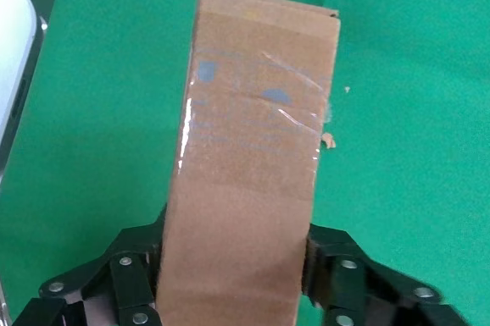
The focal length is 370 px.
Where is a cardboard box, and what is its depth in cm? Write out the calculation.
Pixel: (265, 40)
Edge pixels: (172, 181), (312, 199)
Span in the image = √((312 - 172)² + (199 - 181)²) = 141 px
Physical span ≈ 4.9 cm
Depth = focal length · physical span / span in the image = 370 · 4.9 / 141 = 12.9 cm
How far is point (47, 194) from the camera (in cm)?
36.6
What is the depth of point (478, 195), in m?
0.389
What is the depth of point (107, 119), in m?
0.369
